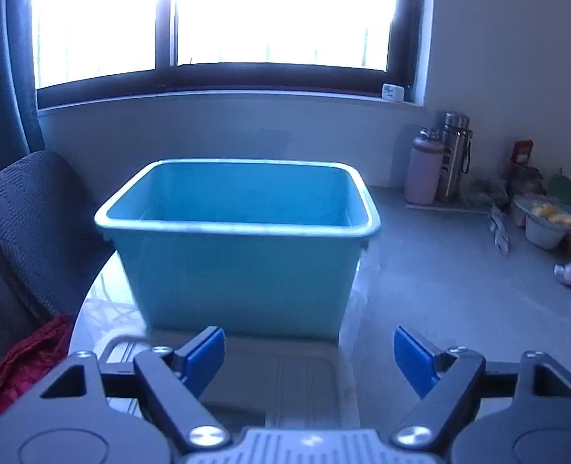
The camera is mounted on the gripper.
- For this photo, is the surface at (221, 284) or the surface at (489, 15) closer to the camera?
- The surface at (221, 284) is closer.
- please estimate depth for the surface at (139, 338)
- About 16.4 inches.
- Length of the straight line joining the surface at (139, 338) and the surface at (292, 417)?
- Best guess: 8.6 inches.
